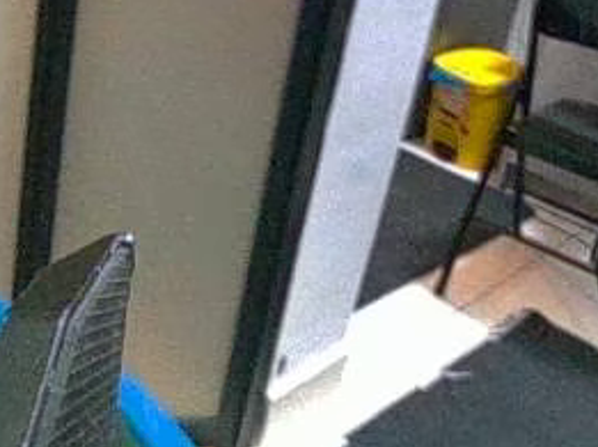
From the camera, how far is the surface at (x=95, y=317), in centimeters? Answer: 9.2 centimeters
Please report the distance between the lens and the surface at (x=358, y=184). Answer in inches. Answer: 52.4 inches
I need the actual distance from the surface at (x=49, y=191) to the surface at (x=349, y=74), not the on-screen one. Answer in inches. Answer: 16.9 inches
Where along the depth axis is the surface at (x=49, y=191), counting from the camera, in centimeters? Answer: 97.7 centimeters
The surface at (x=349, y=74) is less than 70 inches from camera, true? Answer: Yes
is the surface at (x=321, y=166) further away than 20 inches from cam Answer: Yes
